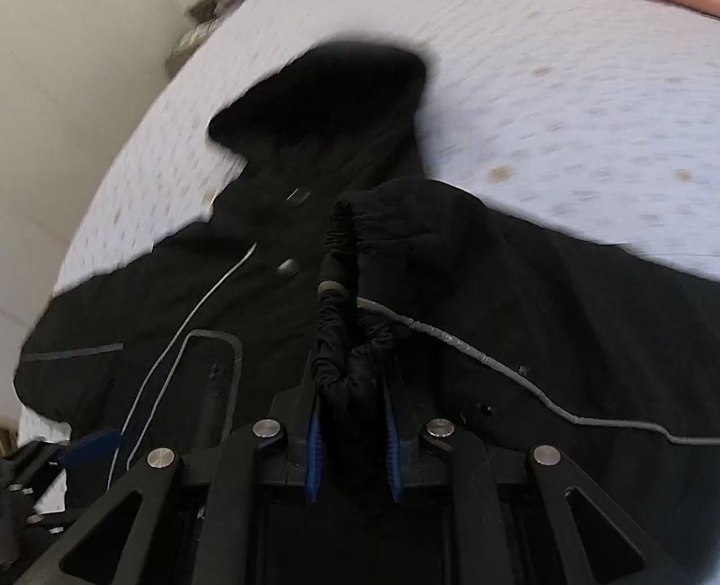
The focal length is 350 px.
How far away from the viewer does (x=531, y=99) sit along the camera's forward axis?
331 millimetres

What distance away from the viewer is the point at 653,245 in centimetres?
22.3

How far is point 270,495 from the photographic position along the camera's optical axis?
0.066 metres

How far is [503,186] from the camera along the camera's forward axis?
29.5cm

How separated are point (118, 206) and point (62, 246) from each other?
0.793 m

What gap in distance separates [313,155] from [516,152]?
0.203 metres

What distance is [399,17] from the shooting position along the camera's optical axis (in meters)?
0.516

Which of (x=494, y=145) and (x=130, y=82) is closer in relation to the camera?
(x=494, y=145)

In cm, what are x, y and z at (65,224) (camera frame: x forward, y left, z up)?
(95.7, 110.9, 23.8)

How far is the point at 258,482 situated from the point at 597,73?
535 millimetres

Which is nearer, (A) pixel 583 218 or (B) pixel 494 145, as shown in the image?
(A) pixel 583 218

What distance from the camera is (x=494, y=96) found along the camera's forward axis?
0.349 metres

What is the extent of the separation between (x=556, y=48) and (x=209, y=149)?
55.8cm

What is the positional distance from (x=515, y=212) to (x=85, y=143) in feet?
4.882

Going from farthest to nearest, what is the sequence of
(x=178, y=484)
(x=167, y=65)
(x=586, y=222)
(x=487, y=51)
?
(x=167, y=65), (x=487, y=51), (x=586, y=222), (x=178, y=484)

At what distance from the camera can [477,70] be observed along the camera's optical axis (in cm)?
37.9

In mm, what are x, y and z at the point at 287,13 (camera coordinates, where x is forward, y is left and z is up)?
(724, 197, 765)

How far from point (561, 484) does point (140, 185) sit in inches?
26.64

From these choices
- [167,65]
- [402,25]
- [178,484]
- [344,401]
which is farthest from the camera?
[167,65]

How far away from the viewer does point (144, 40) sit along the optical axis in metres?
1.083

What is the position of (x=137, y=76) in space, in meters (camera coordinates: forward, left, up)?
(1.121, 1.008, 0.966)

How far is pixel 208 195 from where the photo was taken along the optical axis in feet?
1.395
